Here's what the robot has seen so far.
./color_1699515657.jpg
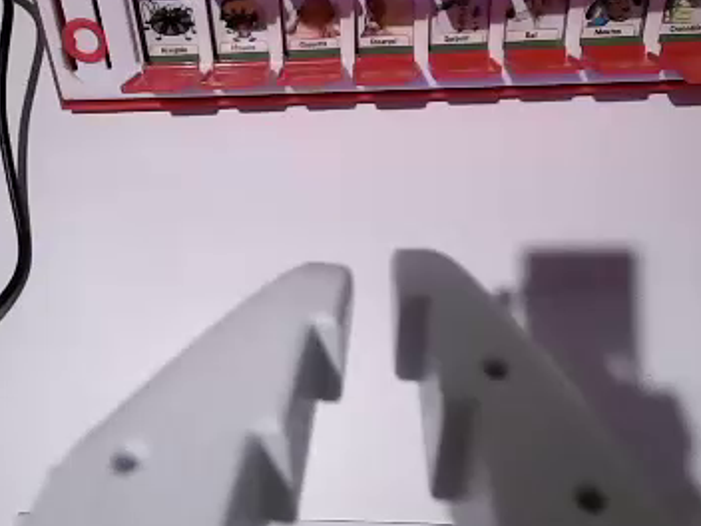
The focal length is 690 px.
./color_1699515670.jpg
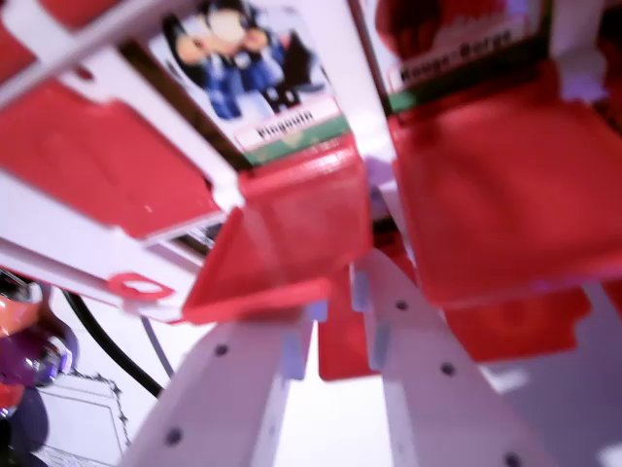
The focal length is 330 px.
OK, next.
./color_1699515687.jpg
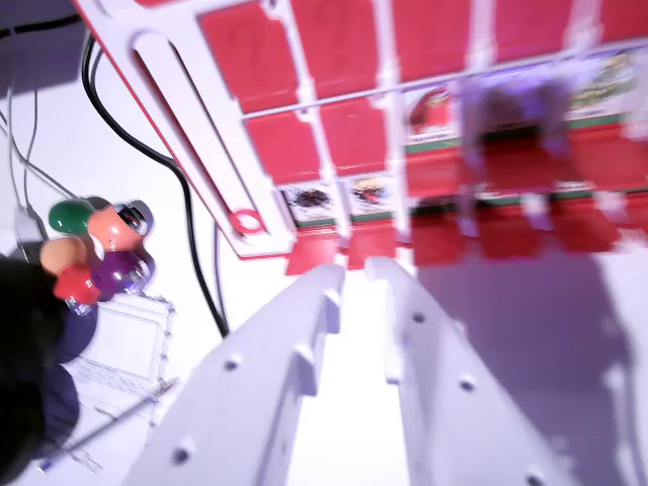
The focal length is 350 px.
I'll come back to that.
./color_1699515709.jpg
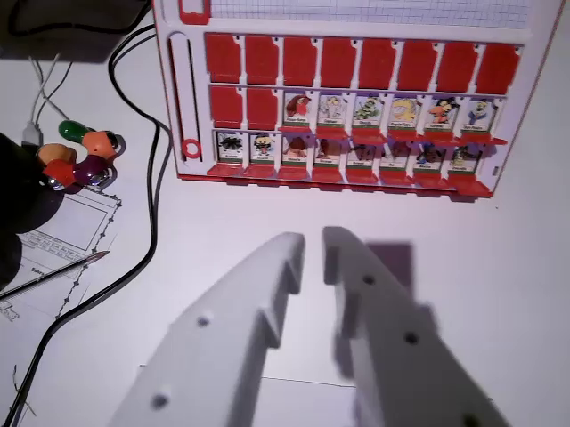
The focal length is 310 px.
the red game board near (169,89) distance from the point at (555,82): 16 inches.
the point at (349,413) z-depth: 10 inches.
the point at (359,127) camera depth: 11 inches.
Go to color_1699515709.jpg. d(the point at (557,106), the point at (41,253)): 22 inches.
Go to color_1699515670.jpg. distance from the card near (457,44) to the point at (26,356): 8 inches.
